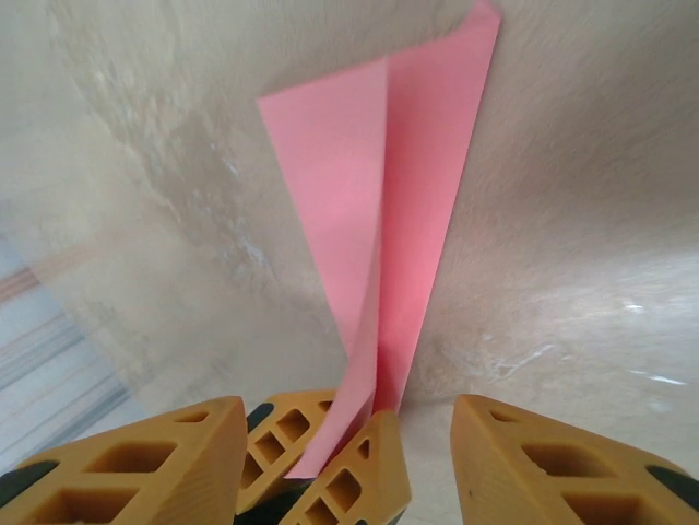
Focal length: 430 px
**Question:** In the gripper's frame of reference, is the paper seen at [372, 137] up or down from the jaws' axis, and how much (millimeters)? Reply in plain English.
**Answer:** Looking through the wrist camera, the vertical separation between the gripper's forward line and the paper seen at [372, 137] is 47 millimetres up.

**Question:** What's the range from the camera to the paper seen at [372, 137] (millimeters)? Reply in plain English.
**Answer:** The paper seen at [372, 137] is at a depth of 130 millimetres.

